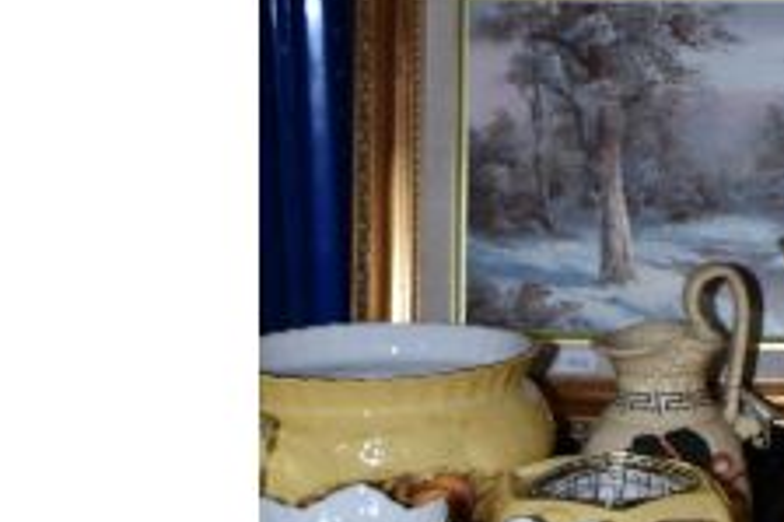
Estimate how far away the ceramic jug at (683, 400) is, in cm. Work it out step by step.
Endpoints: (739, 265), (741, 511)
True size ≈ 14.4 cm
Size in the image = sqrt((741 - 739)^2 + (511 - 265)^2) = 246 px
Focal length ≈ 2240 px
Depth = focal length * true size / size in the image = 2240 * 14.4 / 246 = 131.1 cm
